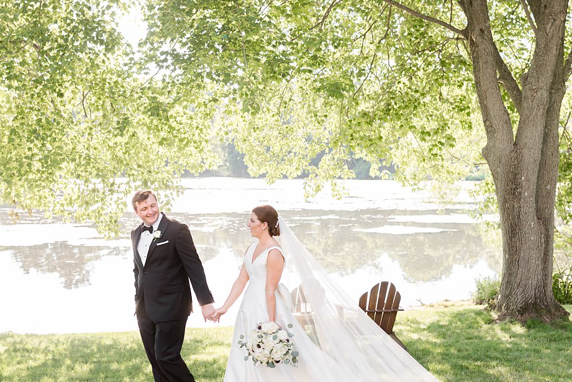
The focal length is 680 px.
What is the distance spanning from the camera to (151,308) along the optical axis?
21.1ft

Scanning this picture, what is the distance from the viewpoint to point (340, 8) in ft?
40.2

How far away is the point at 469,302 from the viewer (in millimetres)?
15875

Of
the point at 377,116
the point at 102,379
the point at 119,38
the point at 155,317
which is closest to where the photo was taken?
the point at 155,317

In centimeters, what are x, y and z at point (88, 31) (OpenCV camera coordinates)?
(-295, -237, 1002)

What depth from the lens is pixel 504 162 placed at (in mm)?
11669

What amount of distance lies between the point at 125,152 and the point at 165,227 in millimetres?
7075

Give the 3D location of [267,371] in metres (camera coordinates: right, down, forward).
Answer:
(-0.17, 1.66, 6.30)

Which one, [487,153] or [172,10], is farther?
[487,153]

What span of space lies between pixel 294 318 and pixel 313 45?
5.04 metres

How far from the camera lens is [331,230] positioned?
30.4 meters

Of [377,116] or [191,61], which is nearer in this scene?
[191,61]

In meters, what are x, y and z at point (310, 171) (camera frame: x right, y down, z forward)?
(0.53, -0.44, 15.10)

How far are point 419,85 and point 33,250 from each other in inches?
706

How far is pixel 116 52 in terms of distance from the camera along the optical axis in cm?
1197

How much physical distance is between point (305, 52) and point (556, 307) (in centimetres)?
594

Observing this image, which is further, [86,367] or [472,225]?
[472,225]

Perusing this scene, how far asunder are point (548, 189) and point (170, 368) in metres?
7.90

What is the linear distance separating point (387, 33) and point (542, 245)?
14.6 feet

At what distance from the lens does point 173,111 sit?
12.7 meters

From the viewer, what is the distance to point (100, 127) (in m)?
12.3

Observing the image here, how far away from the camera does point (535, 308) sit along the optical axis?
11510 mm

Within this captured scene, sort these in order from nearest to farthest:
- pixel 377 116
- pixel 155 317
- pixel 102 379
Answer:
pixel 155 317 → pixel 102 379 → pixel 377 116
